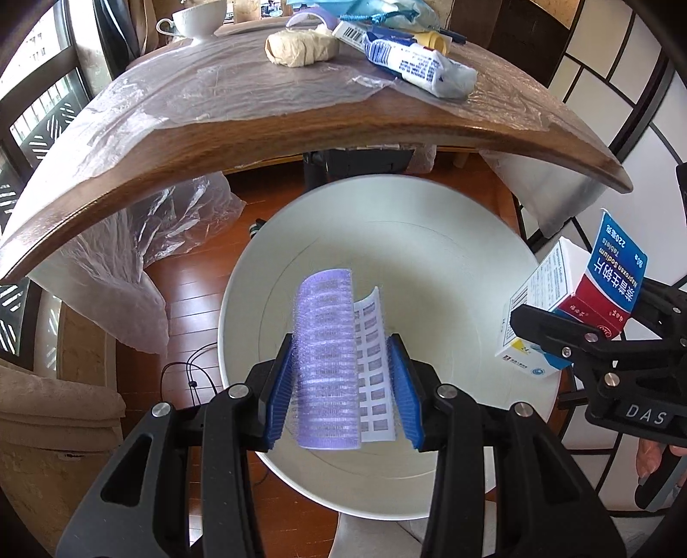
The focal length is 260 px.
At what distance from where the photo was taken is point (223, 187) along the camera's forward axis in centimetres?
56.1

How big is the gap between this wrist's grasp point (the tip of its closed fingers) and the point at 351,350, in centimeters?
3.0

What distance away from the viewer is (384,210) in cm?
22.9

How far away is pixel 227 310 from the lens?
0.17 m

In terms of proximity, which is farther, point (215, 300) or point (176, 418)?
point (215, 300)

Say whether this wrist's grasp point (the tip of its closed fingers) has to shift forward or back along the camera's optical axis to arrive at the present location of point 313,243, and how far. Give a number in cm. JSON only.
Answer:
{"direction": "forward", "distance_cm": 9.7}

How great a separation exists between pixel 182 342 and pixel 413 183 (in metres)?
0.94

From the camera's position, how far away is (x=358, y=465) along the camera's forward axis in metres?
0.16

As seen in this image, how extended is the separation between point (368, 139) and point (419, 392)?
0.352ft

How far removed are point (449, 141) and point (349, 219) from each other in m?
0.12

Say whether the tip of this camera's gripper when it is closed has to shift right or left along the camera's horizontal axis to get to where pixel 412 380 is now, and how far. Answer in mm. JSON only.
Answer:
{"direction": "right", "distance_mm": 24}

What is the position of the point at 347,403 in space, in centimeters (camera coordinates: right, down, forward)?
(0.2, 4.7, 9.2)

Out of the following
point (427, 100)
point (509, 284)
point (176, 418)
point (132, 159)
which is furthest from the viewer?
point (509, 284)

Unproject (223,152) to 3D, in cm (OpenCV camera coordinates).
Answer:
(-5.0, -5.3, 9.4)

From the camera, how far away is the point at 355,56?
5.88 inches

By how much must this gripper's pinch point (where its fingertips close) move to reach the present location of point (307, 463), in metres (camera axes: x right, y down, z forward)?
(-0.022, 0.088, 0.013)

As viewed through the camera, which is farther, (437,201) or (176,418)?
(437,201)

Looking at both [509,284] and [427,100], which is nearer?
[427,100]

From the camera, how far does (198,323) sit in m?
0.86

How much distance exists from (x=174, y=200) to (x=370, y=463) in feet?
1.91

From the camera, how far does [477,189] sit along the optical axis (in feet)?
3.96

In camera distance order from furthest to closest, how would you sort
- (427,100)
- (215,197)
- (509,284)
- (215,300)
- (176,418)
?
(215,300) → (215,197) → (509,284) → (427,100) → (176,418)

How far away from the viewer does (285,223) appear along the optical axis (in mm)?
207

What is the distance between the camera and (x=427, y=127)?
108 mm

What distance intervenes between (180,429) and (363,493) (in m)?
0.13

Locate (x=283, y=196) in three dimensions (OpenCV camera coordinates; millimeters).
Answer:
(-248, -354, 1072)

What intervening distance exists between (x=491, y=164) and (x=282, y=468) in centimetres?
57.9
